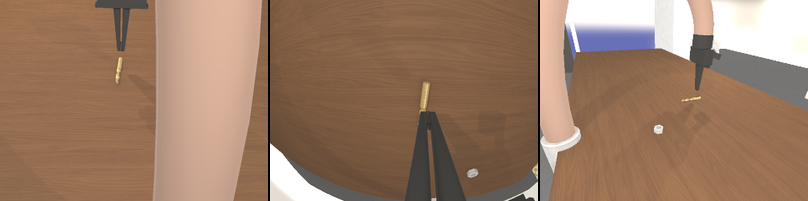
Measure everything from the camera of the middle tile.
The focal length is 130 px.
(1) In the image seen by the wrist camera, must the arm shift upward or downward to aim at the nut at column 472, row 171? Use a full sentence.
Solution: Aiming the end effector at the nut at column 472, row 171 requires, in the camera image, a move down.
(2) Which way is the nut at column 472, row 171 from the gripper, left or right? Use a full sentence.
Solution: Compared with the jaws, the nut at column 472, row 171 is off to the right.
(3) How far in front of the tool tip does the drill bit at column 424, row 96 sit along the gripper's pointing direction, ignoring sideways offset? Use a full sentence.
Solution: The approach depth from the fingertips to the drill bit at column 424, row 96 is about 37 millimetres.
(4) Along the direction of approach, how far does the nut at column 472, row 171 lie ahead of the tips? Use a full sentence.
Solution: In the pointing direction, the distance still to close between the jaws and the nut at column 472, row 171 is 38 millimetres.
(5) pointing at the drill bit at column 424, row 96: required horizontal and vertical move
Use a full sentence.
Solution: The horizontal and vertical correction to target the drill bit at column 424, row 96 is 3 millimetres to the left and 5 millimetres up.
